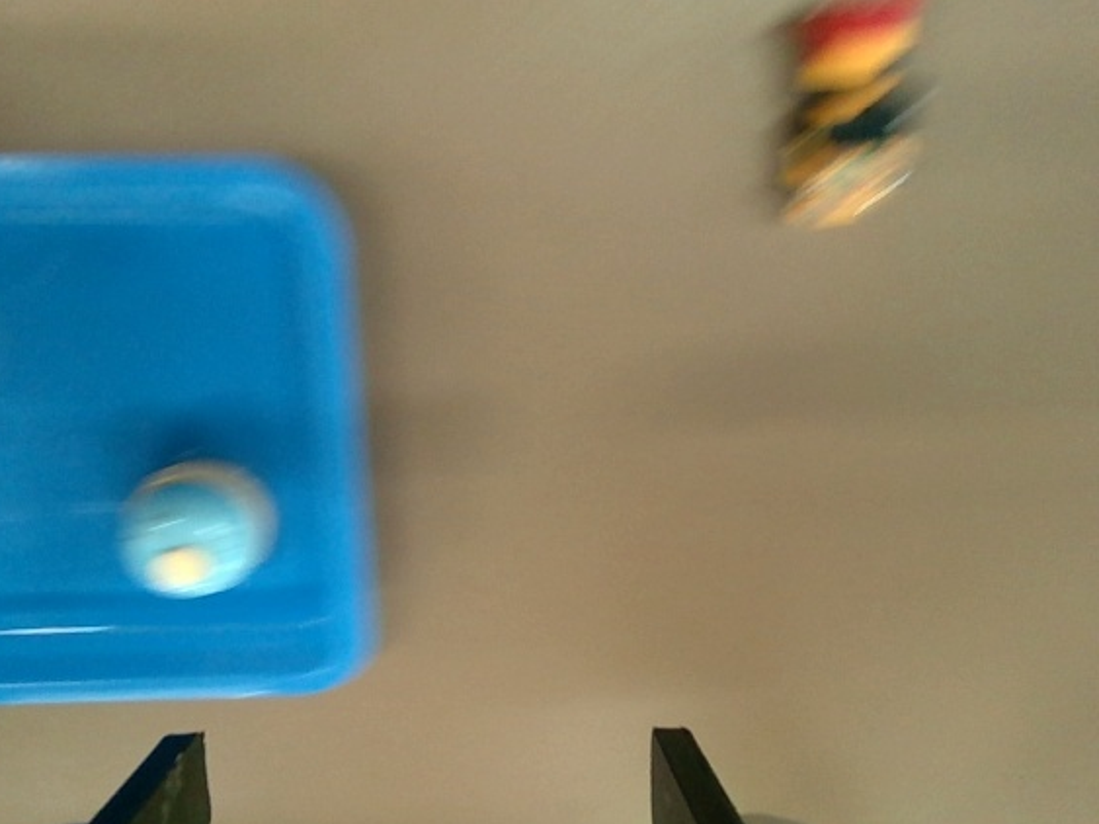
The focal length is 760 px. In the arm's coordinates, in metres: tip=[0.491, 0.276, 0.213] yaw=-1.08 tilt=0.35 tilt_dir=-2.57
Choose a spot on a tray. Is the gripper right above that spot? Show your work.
Tray: pixel (43, 291)
Where the gripper would land: (436, 392)
Offset right in the image: about -0.168 m
Offset up in the image: about 0.052 m
Image right, in the arm's axes = (cos(yaw), sin(yaw)) = (cos(-1.08), sin(-1.08)) = (0.471, -0.882)
Image up, in the arm's axes = (-sin(yaw), cos(yaw)) = (0.882, 0.471)
Move = offset right * image right + offset up * image up = -0.168 * (0.471, -0.882) + 0.052 * (0.882, 0.471) = (-0.033, 0.173) m
Goal = tip + move = (0.491, 0.276) + (-0.033, 0.173) = (0.458, 0.449) m
Distance to move = sqrt((-0.033)^2 + 0.173^2) = 0.176 m
Lined up (within 0.02 m)? 0.176 >= 0.02, so no
